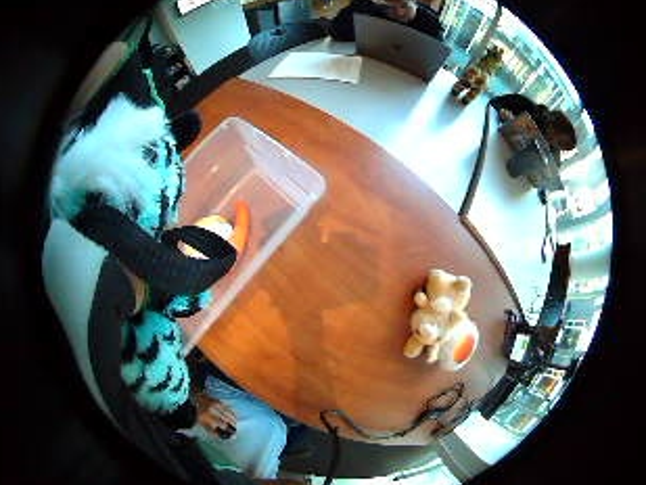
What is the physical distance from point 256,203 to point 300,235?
0.106 meters

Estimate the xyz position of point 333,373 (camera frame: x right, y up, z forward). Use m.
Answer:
(0.020, -0.261, 0.259)

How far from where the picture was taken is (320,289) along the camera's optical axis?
27.2cm

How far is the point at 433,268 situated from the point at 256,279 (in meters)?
0.343

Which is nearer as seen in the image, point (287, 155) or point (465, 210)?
point (287, 155)

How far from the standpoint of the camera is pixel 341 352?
0.262 m

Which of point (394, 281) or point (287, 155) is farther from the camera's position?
point (394, 281)

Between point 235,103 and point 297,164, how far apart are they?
395 mm

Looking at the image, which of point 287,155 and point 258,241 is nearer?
point 287,155

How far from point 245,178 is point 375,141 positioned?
11.37 inches

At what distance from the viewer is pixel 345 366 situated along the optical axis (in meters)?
0.260

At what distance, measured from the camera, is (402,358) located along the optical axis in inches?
10.20

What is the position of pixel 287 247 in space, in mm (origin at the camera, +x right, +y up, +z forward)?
(-63, -10, 278)

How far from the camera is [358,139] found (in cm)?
29.5

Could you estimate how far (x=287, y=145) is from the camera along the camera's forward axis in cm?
29.5

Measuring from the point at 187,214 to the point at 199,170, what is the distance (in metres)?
0.091

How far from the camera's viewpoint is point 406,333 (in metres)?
0.263

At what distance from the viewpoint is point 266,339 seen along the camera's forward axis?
265 mm

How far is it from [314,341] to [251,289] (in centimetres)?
15.0

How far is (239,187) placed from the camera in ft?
0.941

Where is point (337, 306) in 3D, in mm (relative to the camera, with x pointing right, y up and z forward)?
(26, -113, 269)
